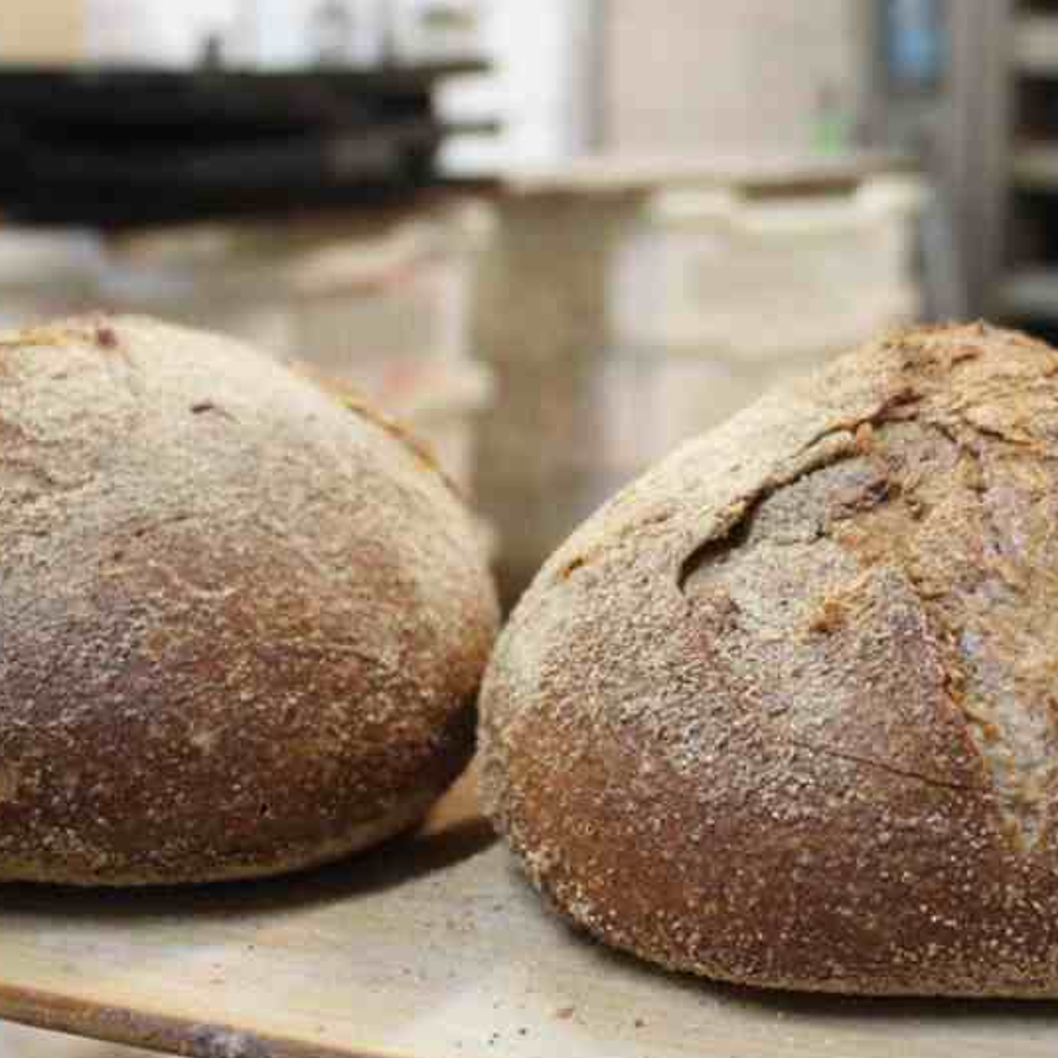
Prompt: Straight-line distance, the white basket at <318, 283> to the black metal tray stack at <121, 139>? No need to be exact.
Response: 0.4 metres

